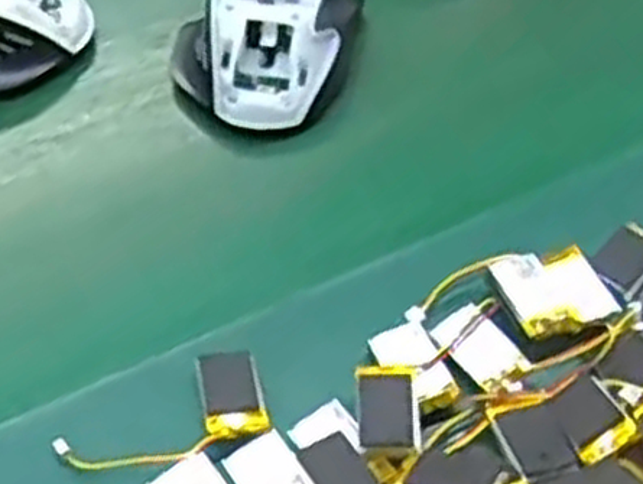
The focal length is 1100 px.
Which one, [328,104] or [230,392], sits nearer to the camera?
[230,392]

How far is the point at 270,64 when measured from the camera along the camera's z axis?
0.466 metres

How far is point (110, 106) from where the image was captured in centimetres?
47.1

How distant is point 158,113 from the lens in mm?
474

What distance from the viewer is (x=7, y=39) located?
463 mm

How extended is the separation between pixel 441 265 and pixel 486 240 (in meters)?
0.025

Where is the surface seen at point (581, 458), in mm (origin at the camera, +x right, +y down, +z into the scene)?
(81, 67, 348)

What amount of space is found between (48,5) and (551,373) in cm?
27.9

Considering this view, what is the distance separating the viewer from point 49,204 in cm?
45.1

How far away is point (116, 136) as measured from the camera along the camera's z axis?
0.464m

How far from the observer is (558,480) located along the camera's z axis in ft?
1.116

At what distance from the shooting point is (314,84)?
0.462 m

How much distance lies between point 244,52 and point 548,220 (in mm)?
150

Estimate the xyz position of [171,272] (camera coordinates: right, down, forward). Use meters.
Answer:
(-0.066, 0.013, 0.480)

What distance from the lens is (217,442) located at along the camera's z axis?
35.3cm

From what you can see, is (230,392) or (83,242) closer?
(230,392)

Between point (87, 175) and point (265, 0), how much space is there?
0.107m

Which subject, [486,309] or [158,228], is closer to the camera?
[486,309]

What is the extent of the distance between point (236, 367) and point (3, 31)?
0.192 metres

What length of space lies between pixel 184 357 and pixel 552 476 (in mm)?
125

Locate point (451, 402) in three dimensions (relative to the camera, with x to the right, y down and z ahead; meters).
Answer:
(0.044, 0.054, 0.375)
